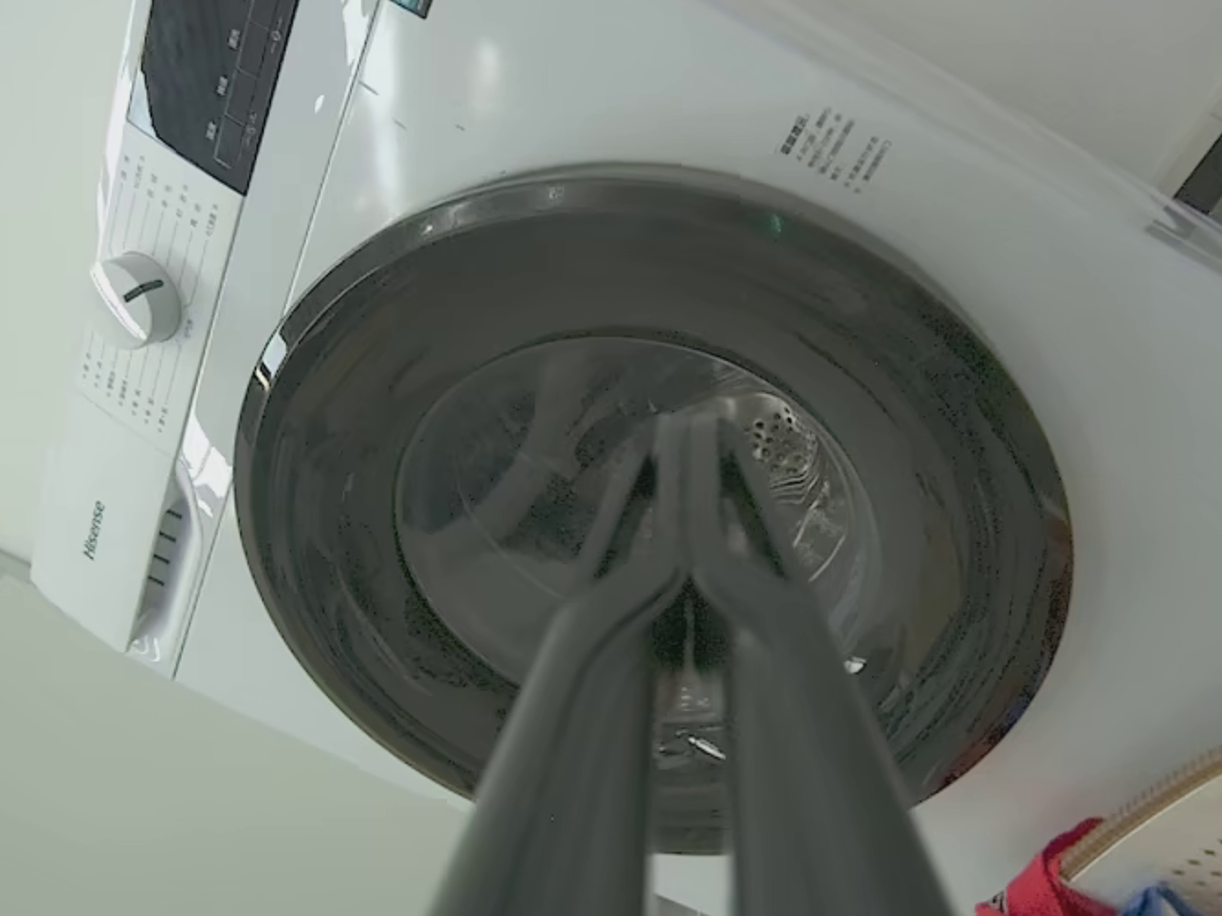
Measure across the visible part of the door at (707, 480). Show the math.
True span ≈ 45.6 cm
Opposite edges: (239, 480), (1061, 480)
Apparent span = 1061 - 239 = 822 px
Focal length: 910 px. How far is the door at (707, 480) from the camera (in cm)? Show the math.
Distance = focal length · true span / apparent span = 910 · 45.6 / 822 = 50.5 cm
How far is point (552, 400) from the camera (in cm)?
53.7
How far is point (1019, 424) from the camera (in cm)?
44.4
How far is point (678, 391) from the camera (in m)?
0.52
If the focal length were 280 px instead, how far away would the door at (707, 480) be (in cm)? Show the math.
Distance = focal length · true span / apparent span = 280 · 45.6 / 822 = 15.5 cm
